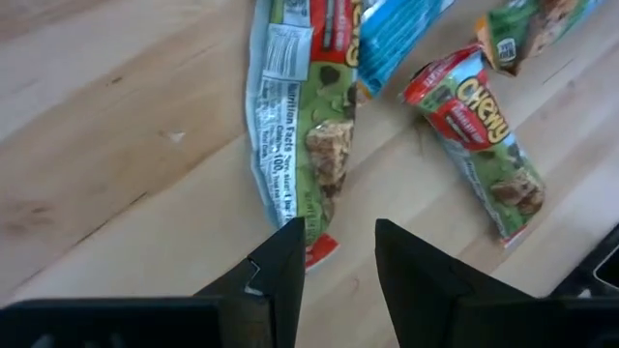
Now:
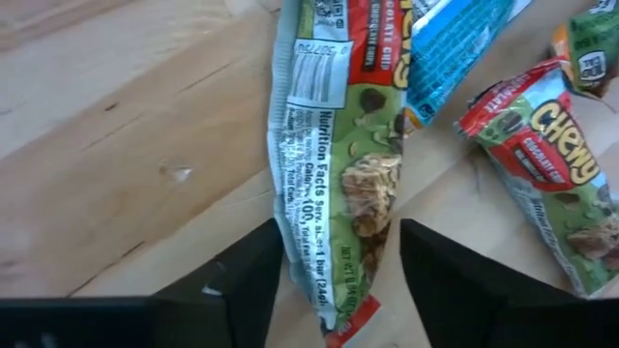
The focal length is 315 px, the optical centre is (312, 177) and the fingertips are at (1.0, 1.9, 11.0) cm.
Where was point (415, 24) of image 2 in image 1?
[363, 14]
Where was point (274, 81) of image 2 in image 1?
[251, 58]
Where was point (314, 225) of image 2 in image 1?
[283, 174]
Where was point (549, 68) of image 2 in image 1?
[471, 50]
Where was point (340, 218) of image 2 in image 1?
[304, 169]
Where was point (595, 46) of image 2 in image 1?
[507, 34]
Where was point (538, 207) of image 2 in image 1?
[469, 165]
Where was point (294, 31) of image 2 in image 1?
[267, 17]
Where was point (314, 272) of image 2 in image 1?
[283, 210]
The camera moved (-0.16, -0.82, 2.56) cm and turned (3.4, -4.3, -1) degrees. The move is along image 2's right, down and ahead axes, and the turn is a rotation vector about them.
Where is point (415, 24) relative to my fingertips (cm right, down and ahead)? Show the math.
Same point in image 1: (363, 14)
Lens distortion: small
Corrected for the turn = (363, 14) rotated by (-3.4, 4.3, 1) degrees = (388, 36)
Parallax in x = 388 - 415 = -27 px
Pixels from centre = 388 - 312 = 76 px
Depth = (focal length * move right - pixels from centre * move ahead) / parallax = (315 * (-0.16) - 76 * 2.56) / (-27) = (-50.4 - 194.56) / (-27) = -244.96 / (-27) = 9.1 cm
Right of the camera = (x - centre x) * depth / focal length = (415 - 312) * 9.1 / 315 = 3.0 cm
Down from the camera = (y - centre y) * depth / focal length = (24 - 177) * 9.1 / 315 = -4.4 cm
Offset = (right, down, depth) - fingertips = (3.0, -4.4, 9.1) - (1.0, 1.9, 11.0) = (2.0, -6.3, -1.9) cm
Between the fingers? no
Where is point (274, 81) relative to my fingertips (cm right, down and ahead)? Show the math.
Same point in image 1: (251, 58)
Lens distortion: small
Corrected for the turn = (251, 58) rotated by (-3.4, 4.3, 1) degrees = (278, 79)
Parallax in x = 278 - 274 = 4 px, too small to triangulate
Estimated depth ~ 9.5 cm
Right of the camera = (x - centre x) * depth / focal length = (274 - 312) * 9.5 / 315 = -1.1 cm
Down from the camera = (y - centre y) * depth / focal length = (81 - 177) * 9.5 / 315 = -2.9 cm
Offset = (right, down, depth) - fingertips = (-1.1, -2.9, 9.5) - (1.0, 1.9, 11.0) = (-2.1, -4.8, -1.5) cm
Between the fingers? no
